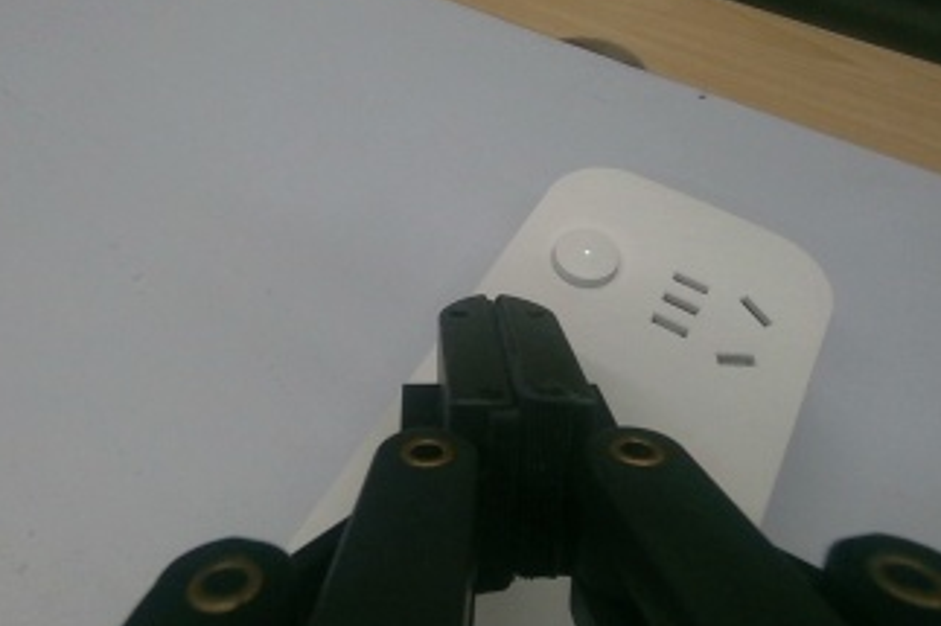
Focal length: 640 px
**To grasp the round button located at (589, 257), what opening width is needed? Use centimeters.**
1.5cm.

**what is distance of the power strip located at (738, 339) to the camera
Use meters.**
0.130m.

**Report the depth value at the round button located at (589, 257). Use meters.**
0.139m.

